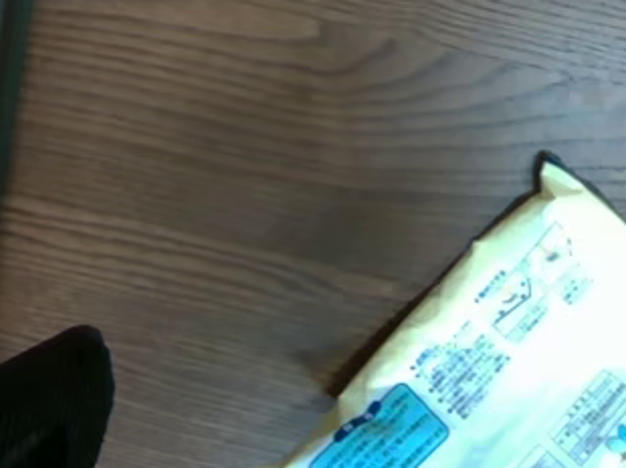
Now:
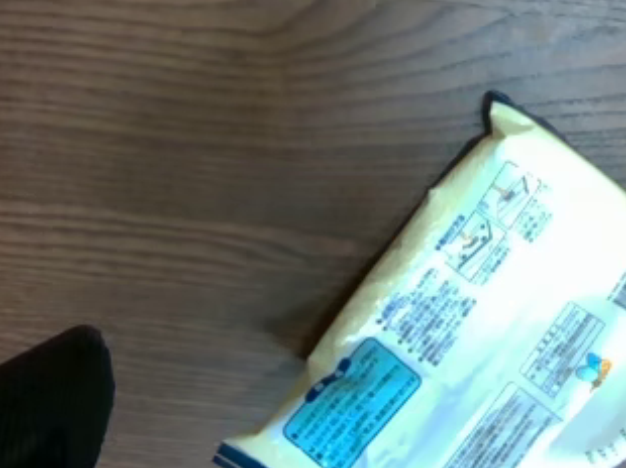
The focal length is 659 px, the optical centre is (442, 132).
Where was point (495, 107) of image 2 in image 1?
[547, 168]
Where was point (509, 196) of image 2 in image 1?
[553, 257]
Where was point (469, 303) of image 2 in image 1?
[503, 359]
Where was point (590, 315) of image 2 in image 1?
[624, 385]
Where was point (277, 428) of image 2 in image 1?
[303, 464]
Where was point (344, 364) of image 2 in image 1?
[374, 407]
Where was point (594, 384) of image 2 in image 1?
[623, 456]
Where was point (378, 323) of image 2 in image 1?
[411, 370]
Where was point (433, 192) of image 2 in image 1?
[477, 244]
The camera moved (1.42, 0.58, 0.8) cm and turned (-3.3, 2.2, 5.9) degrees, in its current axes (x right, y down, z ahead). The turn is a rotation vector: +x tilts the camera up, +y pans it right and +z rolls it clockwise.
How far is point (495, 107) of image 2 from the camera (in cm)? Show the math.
In image 1: (547, 168)
Lens distortion: small
Corrected for the turn = (547, 168) rotated by (3.3, -2.2, -5.9) degrees = (522, 120)
Disparity in x = 522 − 495 = 27 px
Pixels from centre = 522 − 442 = 80 px
Depth = (focal length × move right − pixels from centre × move ahead) ÷ disparity = (659 × 1.42 − 80 × 0.8) ÷ 27 = (935.78 − 64) ÷ 27 = 871.78 ÷ 27 = 32.3 cm
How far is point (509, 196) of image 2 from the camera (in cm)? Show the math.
In image 1: (553, 257)
Lens distortion: small
Corrected for the turn = (553, 257) rotated by (3.3, -2.2, -5.9) degrees = (536, 207)
Disparity in x = 536 − 509 = 27 px
Pixels from centre = 536 − 442 = 94 px
Depth = (focal length × move right − pixels from centre × move ahead) ÷ disparity = (659 × 1.42 − 94 × 0.8) ÷ 27 = (935.78 − 75.2) ÷ 27 = 860.58 ÷ 27 = 31.9 cm
